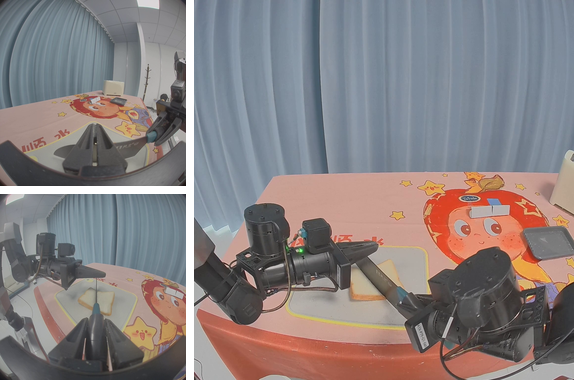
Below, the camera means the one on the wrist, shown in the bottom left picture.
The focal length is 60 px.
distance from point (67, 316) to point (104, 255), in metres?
1.113 m
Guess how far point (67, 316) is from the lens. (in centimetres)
15.2 cm
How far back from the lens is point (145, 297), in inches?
7.2 in
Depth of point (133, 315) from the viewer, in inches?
5.4 in
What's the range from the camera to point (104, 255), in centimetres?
102.9 cm
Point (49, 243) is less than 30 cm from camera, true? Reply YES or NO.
YES
